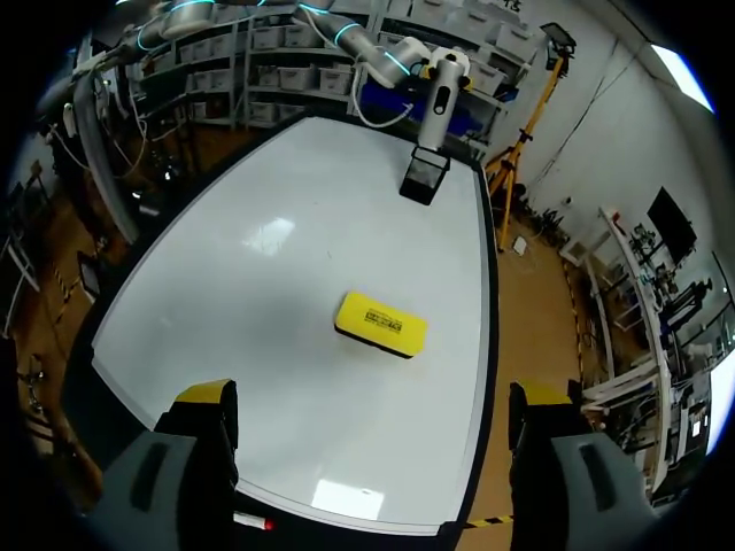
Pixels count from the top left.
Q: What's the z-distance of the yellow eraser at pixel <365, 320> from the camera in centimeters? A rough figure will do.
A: 29 centimeters
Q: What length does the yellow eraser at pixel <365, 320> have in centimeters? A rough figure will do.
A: 11 centimeters
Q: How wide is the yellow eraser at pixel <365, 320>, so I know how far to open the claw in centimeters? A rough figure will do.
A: 5 centimeters
